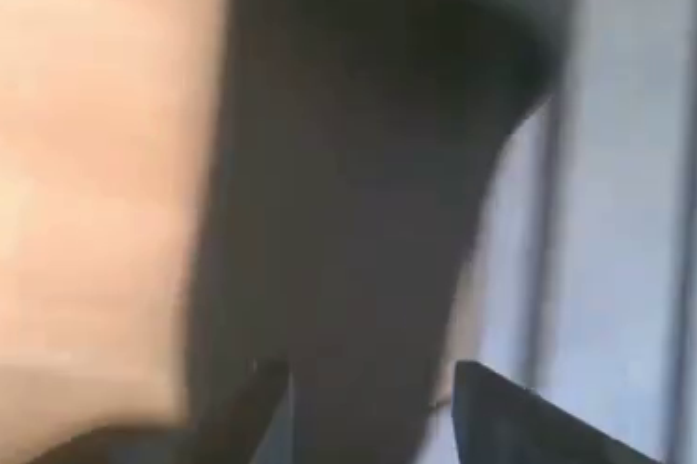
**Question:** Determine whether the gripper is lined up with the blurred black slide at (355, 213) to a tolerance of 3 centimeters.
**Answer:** Yes

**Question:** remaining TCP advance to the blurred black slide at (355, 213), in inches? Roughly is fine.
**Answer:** Approximately 5 inches

